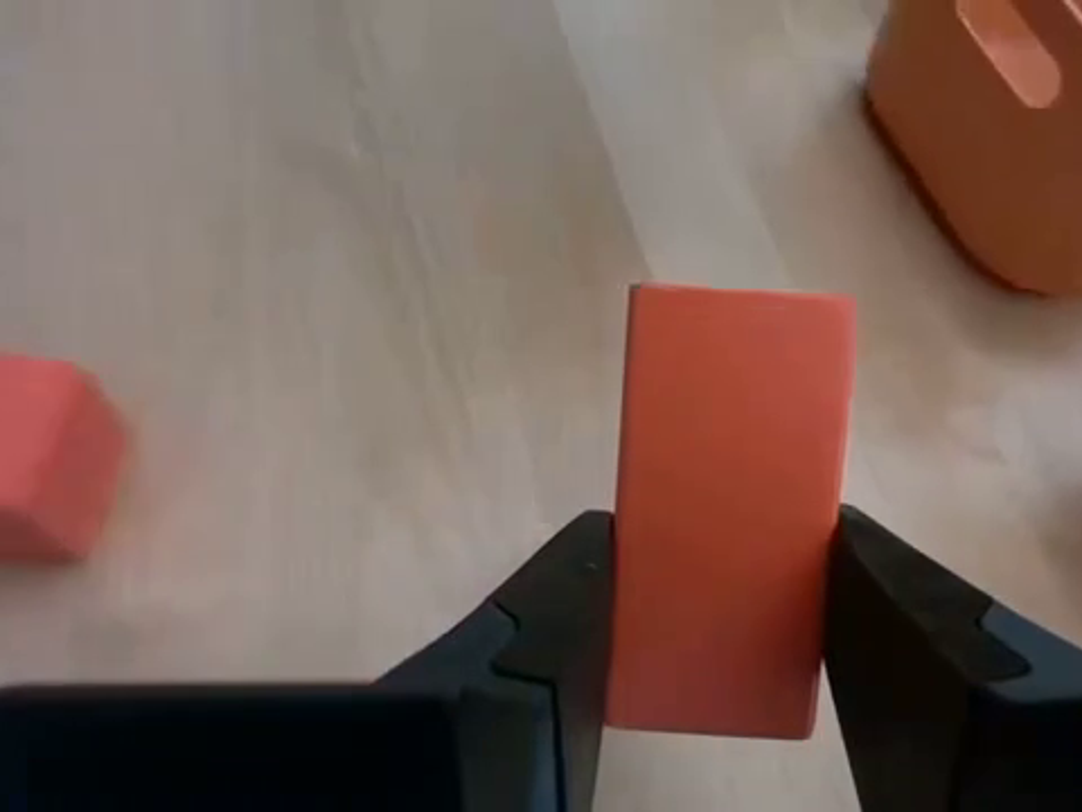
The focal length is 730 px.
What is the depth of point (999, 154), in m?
0.226
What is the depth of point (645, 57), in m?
0.256
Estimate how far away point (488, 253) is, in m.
0.200
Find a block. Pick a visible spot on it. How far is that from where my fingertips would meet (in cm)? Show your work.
Where the fingertips would meet: at (715, 536), depth ≈ 10.9 cm
Block: at (738, 352), depth ≈ 9.1 cm
Forward = object depth - fingertip depth = 9.1 - 10.9 = -1.8 cm
Right of the fingertips ≈ 0.1 cm
Down from the fingertips ≈ -2.6 cm
Distance = √(forward² + right² + down²) = √((-1.8)² + 0.1² + (-2.6)²) = 3.2 cm
